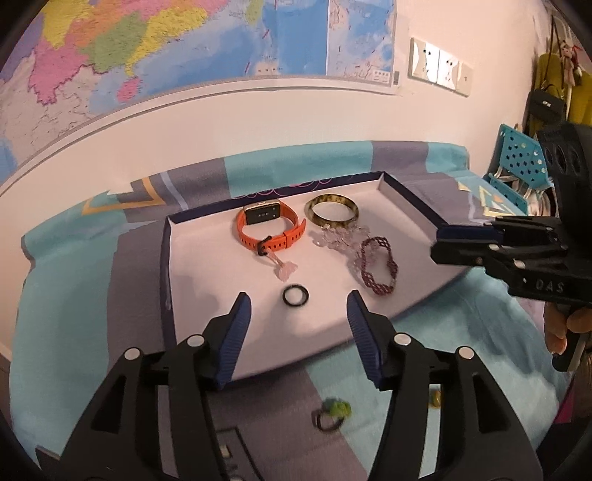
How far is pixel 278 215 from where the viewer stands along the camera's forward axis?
10.31 inches

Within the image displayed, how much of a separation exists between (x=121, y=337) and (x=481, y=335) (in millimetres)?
338

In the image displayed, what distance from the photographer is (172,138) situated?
0.253 meters

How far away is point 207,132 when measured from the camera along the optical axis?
271 mm

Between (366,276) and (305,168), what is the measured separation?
0.210 meters

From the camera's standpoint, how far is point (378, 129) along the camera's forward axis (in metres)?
0.368

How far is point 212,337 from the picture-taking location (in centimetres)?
7.9

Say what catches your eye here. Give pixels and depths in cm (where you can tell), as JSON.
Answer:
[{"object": "clear bead bracelet", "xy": [340, 237]}, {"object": "pink charm", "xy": [285, 269], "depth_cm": 20.5}, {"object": "white tray", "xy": [165, 259], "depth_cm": 18.6}, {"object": "black ring", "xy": [295, 296]}, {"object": "green bead ring", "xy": [335, 411]}, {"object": "maroon beaded bracelet", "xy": [377, 266]}]

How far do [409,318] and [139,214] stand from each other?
365 millimetres

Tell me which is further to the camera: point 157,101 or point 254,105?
point 254,105

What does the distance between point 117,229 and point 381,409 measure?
0.382m

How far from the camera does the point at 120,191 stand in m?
0.245

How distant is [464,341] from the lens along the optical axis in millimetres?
152

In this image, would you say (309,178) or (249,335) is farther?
(309,178)

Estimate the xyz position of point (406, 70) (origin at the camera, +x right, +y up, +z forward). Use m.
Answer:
(0.199, 0.311, 0.298)

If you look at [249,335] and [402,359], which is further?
[249,335]

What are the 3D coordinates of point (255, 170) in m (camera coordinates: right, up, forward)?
(-0.061, 0.098, 0.314)

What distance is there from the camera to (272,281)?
20.1cm
